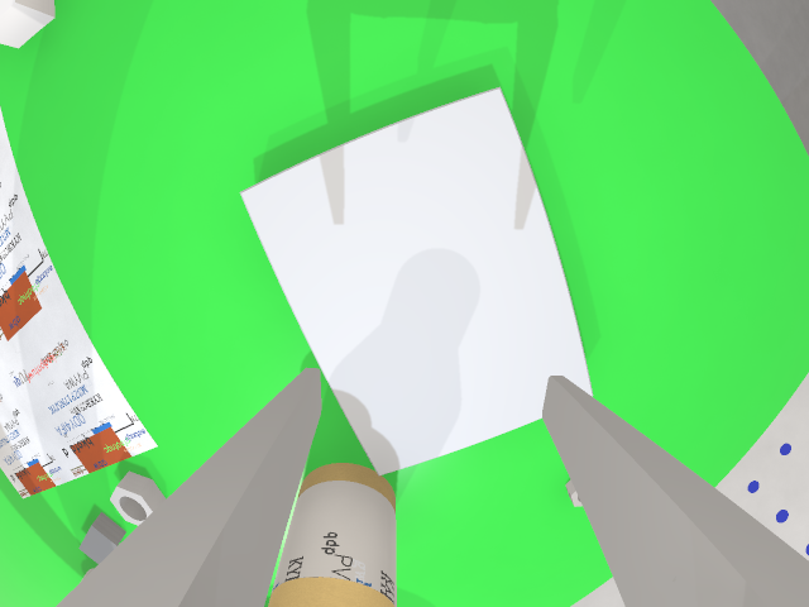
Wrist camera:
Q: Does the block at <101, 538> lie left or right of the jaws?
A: left
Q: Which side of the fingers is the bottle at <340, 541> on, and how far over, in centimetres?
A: 3.5 cm to the left
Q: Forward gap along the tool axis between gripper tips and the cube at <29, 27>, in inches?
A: 2.5 in
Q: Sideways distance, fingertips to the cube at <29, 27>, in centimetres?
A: 21.8 cm to the left
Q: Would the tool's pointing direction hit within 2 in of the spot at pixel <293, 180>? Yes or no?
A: no
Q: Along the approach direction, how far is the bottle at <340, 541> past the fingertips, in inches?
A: 1.0 in
